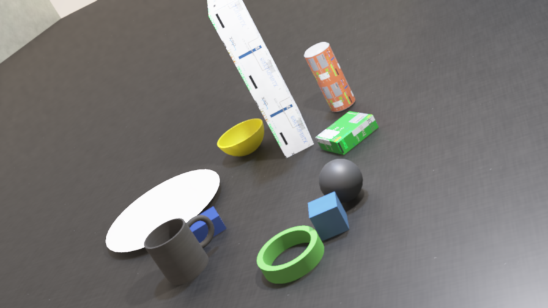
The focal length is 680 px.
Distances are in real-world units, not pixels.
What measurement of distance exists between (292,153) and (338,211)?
1.091 ft

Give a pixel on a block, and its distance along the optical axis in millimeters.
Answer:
[328,216], 956 millimeters

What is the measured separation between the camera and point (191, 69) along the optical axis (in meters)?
2.212

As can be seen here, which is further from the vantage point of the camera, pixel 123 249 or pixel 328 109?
pixel 328 109

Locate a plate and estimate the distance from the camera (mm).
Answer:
[162,208], 1338 mm

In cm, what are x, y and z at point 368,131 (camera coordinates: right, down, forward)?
(16.6, -3.9, 119.0)

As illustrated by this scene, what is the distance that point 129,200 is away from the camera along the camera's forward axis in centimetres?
147.2

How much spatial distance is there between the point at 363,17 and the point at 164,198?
2.556ft

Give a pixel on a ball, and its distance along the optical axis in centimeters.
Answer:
[341,179], 99.4 centimeters

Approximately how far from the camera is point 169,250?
1.030 meters

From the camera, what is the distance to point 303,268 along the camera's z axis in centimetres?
91.8

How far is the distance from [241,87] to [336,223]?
0.884 metres

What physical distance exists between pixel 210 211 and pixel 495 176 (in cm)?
48.4

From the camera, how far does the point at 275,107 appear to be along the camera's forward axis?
4.041 ft

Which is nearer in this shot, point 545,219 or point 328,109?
point 545,219

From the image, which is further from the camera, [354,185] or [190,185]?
[190,185]

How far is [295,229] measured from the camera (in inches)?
38.83

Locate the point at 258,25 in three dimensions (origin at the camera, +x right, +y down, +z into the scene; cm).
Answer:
(-5.3, -43.6, 229.7)

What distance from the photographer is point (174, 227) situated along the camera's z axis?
1.093 m

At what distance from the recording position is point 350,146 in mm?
1175

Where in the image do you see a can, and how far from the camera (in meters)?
(329, 77), 1.301 meters
